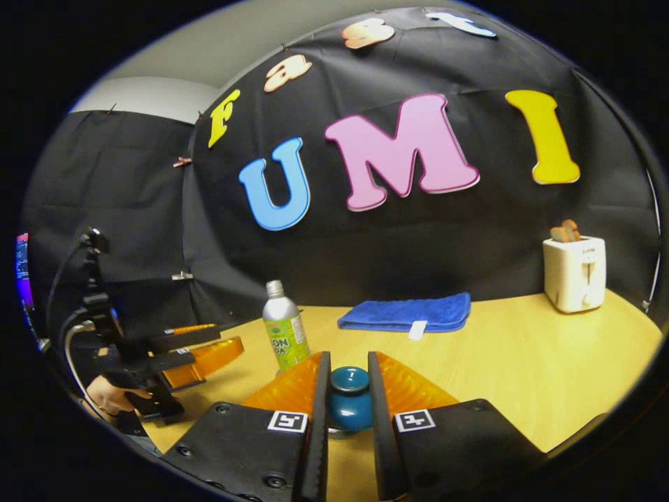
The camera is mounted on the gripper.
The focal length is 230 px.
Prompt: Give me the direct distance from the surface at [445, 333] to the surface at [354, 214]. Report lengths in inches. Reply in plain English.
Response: The real-world distance between the surface at [445, 333] and the surface at [354, 214] is approximately 18.1 inches.

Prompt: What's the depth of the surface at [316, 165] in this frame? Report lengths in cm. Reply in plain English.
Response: The distance between the lens and the surface at [316, 165] is 70.6 centimeters.

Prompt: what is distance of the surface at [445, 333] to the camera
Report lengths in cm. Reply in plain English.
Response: The surface at [445, 333] sits 42.0 centimeters from the camera.

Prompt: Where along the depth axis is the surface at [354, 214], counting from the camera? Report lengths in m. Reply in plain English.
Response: The surface at [354, 214] is at a depth of 0.674 meters.

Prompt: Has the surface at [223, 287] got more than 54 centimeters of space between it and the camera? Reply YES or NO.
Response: YES

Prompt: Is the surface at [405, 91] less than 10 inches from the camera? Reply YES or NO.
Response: NO

